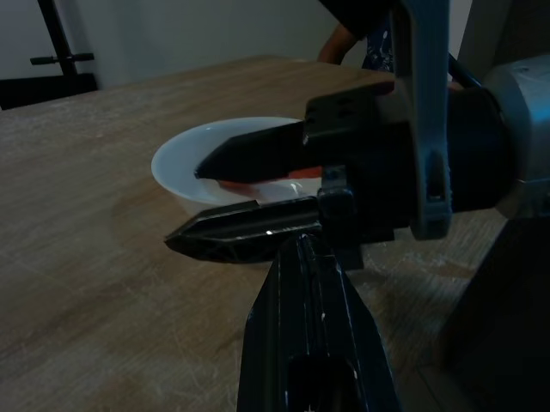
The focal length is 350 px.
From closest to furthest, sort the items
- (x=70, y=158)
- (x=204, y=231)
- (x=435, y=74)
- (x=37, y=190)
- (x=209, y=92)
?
(x=435, y=74) → (x=204, y=231) → (x=37, y=190) → (x=70, y=158) → (x=209, y=92)

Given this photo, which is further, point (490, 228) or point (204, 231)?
point (490, 228)

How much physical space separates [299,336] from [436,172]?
0.076m

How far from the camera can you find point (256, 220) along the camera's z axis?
0.411 feet

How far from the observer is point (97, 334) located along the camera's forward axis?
0.615ft

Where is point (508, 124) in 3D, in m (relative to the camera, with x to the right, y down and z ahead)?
(0.081, -0.029, 0.115)

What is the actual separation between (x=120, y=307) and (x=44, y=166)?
0.247 metres

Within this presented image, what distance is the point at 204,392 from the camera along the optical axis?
0.529 ft

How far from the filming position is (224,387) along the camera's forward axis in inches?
6.42

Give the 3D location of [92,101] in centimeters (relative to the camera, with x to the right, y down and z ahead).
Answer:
(-29.8, -17.6, 56.1)

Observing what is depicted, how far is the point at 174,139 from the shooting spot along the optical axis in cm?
26.8

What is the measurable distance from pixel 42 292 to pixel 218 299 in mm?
112

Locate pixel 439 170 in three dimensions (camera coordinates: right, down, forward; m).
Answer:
(0.055, -0.013, 0.112)

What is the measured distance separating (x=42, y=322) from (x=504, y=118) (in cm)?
24.6

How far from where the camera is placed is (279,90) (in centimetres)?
59.5

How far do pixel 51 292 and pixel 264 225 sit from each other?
170mm

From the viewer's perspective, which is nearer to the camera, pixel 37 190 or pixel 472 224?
pixel 472 224

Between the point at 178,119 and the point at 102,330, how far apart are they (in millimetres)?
348

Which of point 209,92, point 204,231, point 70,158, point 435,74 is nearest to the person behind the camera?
point 435,74

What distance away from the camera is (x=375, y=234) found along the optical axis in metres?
0.126

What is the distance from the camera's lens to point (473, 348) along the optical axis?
0.180 meters

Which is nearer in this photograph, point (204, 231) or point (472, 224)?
point (204, 231)

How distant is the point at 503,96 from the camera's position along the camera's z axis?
11.8 cm
